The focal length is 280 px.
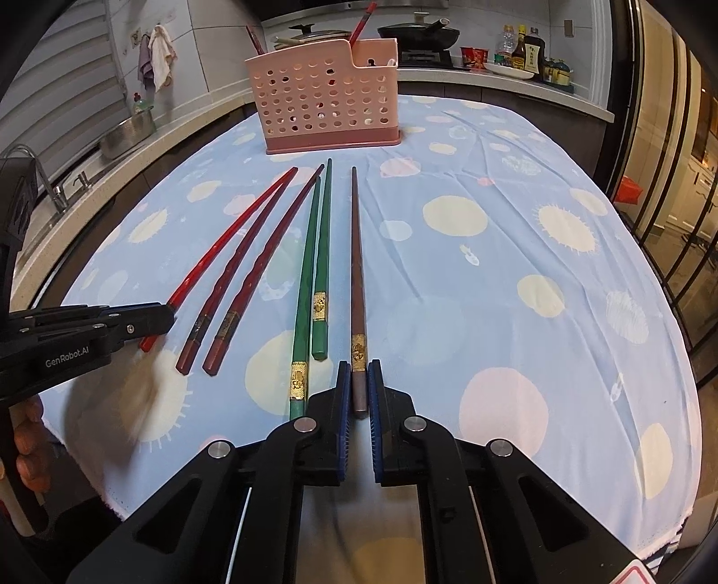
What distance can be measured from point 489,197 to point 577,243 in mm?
89

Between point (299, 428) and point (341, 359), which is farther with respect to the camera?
point (341, 359)

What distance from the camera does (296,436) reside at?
70mm

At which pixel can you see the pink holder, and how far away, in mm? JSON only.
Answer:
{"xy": [323, 103], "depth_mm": 272}

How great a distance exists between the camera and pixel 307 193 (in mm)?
242

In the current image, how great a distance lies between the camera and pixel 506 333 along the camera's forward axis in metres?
0.135

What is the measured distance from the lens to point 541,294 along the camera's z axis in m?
0.148

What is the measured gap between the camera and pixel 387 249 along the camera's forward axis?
184mm

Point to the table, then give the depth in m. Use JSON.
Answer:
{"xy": [516, 270], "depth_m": 0.162}

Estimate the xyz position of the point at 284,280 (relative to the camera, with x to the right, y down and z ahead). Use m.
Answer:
(-0.049, -0.014, 0.175)

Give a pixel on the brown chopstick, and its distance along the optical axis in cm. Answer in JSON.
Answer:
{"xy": [357, 261], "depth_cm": 17.6}

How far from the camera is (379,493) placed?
0.095m

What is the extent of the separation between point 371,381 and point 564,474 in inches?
4.12

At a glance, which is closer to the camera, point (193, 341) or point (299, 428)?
point (299, 428)

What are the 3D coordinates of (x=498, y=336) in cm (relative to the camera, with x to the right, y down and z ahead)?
(7.3, 1.8, 13.5)

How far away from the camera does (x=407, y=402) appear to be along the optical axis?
0.293 ft

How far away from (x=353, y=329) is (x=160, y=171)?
2.264 feet

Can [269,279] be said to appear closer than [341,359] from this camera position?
No

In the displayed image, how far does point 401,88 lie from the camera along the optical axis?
673 mm

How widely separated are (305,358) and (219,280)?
95mm
